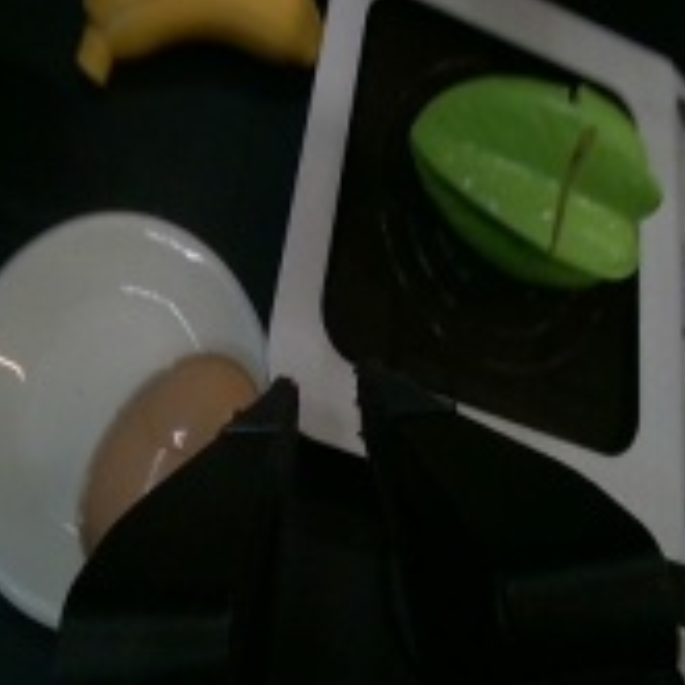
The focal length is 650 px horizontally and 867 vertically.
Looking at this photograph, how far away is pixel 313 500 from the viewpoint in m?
0.218

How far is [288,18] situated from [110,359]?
0.358ft

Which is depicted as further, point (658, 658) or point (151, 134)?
point (151, 134)

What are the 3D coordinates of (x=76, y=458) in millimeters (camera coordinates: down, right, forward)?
(26, -80, 195)

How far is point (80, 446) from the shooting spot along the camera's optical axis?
0.642ft

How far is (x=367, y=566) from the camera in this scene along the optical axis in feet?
0.719

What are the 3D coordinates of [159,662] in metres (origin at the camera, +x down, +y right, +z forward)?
(0.026, -0.020, 0.070)

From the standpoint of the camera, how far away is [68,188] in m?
0.216

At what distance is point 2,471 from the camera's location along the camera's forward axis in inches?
7.29

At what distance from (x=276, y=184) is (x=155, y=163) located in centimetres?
4.3

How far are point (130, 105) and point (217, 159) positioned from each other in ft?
0.112

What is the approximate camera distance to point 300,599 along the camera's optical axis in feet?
0.693

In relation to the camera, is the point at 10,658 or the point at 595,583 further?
the point at 10,658

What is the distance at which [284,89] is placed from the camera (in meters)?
0.244

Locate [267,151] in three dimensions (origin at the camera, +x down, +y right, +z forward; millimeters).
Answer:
(-53, -28, 238)

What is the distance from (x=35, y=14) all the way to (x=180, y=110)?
0.057 meters

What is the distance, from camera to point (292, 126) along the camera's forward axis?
0.242 m

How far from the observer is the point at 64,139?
21.8 centimetres

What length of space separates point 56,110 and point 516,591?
20.5 centimetres

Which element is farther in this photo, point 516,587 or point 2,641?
point 2,641

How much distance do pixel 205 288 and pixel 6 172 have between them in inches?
2.90
